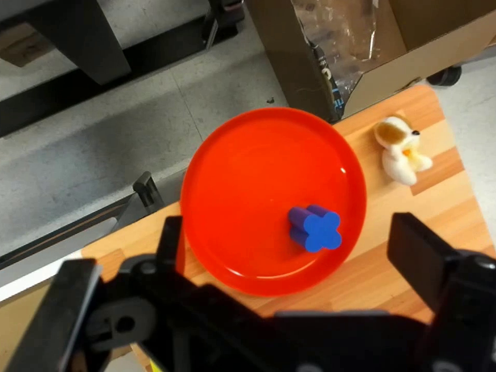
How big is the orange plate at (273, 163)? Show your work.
Real span: about 18.4 cm
Edges: (261, 109), (285, 294)
Span in the image = sqrt((285 - 261)^2 + (294 - 109)^2) = 187 px
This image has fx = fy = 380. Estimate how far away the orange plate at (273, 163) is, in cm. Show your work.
Depth = focal length * real span / span in the image = 380 * 18.4 / 187 = 37.4 cm
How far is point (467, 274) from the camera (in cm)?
11.2
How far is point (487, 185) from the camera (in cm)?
104.8
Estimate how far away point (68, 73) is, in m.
0.890
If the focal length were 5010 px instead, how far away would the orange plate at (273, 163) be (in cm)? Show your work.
Depth = focal length * real span / span in the image = 5010 * 18.4 / 187 = 493.0 cm
